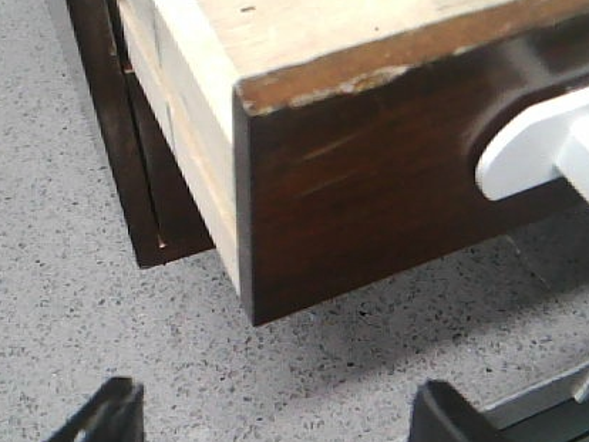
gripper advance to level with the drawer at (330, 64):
3.1 centimeters.
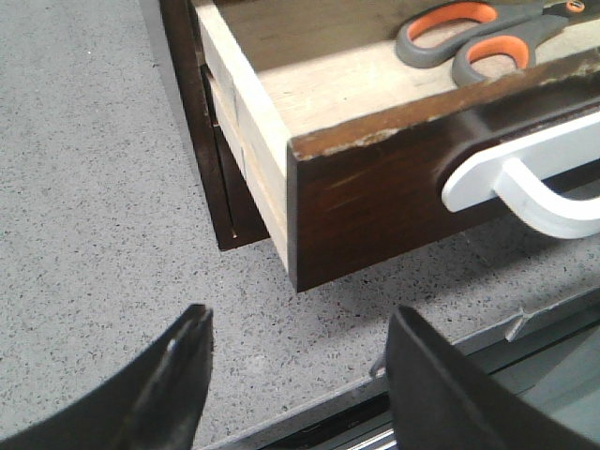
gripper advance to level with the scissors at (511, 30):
19.2 centimeters.
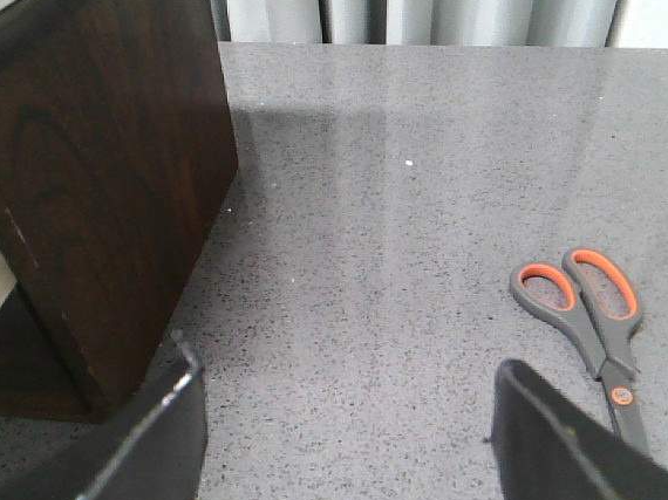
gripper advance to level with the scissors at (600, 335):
20.6 centimeters.
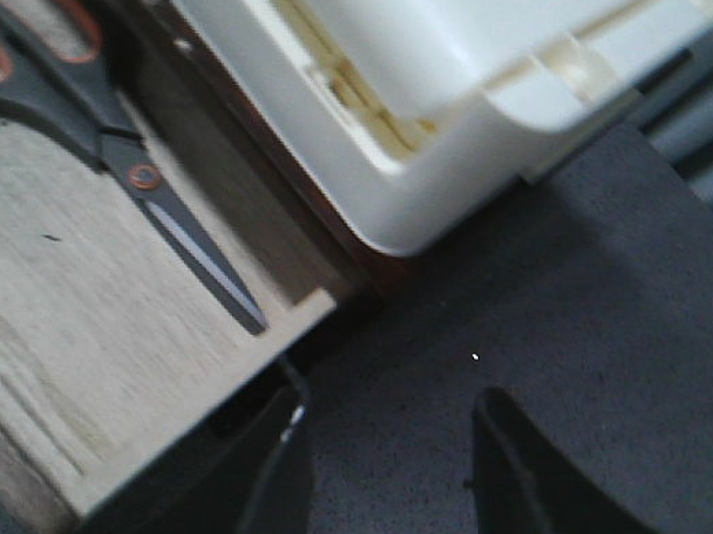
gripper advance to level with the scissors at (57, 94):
16.7 centimeters.
